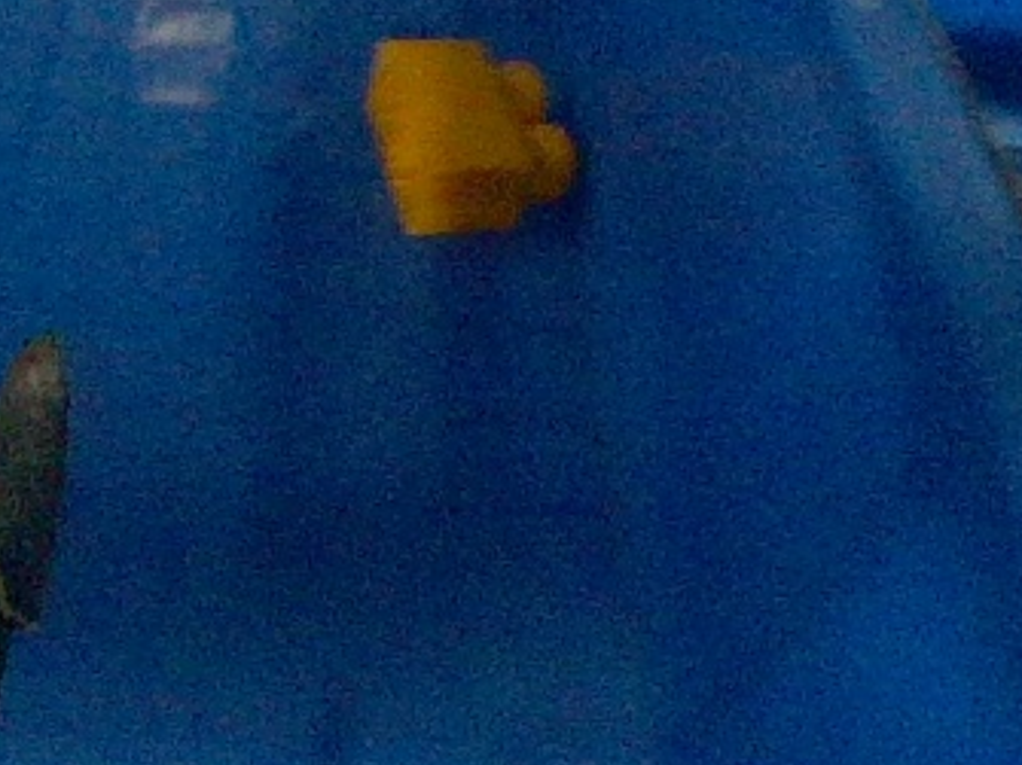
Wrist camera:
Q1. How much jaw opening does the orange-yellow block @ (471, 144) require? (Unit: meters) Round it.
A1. 0.06 m.

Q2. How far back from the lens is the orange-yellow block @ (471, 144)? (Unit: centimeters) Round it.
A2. 40 cm.

